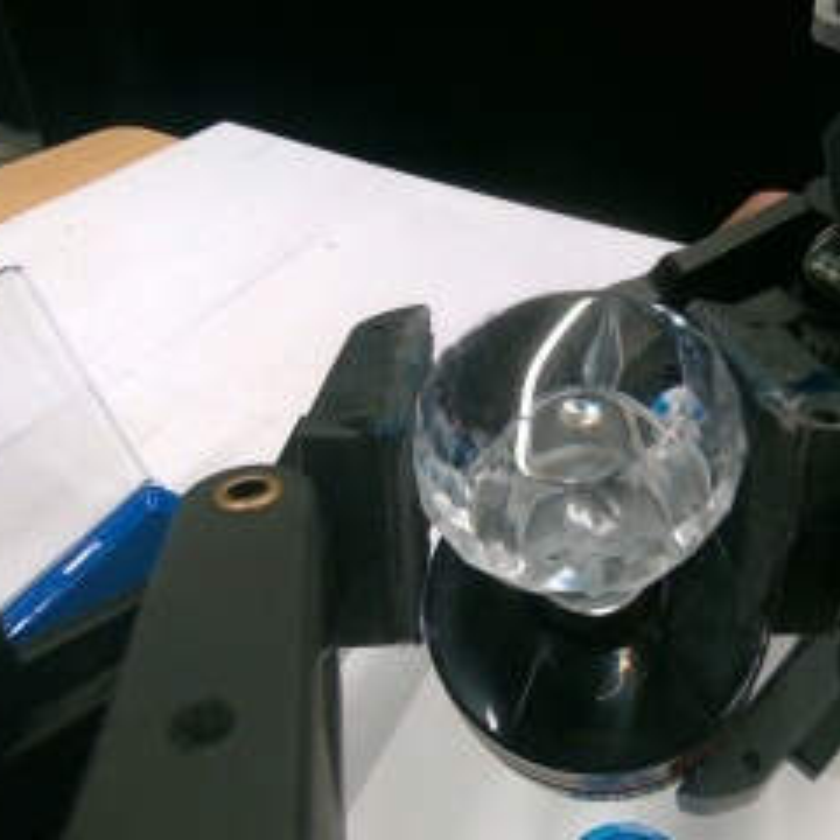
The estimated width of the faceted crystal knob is 3.9 cm.
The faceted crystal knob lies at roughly 8.9 cm from the camera.
